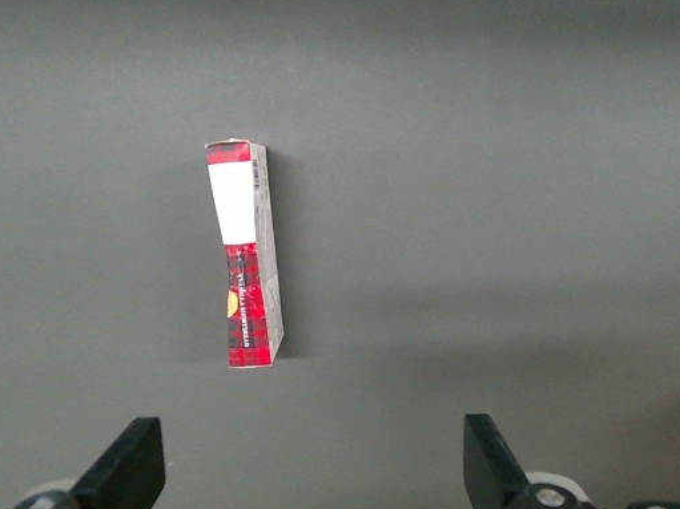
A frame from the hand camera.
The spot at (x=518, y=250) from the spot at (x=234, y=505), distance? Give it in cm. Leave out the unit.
43.5
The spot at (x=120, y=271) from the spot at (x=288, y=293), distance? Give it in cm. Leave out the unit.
18.0
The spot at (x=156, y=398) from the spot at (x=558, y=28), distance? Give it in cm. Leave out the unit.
57.3
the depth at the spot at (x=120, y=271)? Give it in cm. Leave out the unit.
55.2
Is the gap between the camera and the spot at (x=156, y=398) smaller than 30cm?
No.
